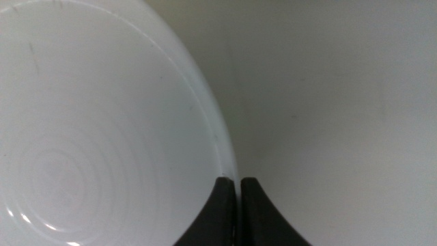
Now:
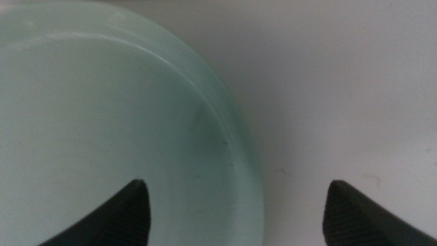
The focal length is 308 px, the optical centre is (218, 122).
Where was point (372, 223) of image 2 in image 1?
on the gripper
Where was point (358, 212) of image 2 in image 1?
on the gripper
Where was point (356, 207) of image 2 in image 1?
on the gripper
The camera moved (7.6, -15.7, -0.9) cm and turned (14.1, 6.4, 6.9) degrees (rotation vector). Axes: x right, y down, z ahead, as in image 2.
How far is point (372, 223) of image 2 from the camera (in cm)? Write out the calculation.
In image 1: it moves with the camera, so can't triangulate
Estimated depth ≈ 8.5 cm
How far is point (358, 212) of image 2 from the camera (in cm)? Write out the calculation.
In image 1: it moves with the camera, so can't triangulate
Estimated depth ≈ 9.1 cm
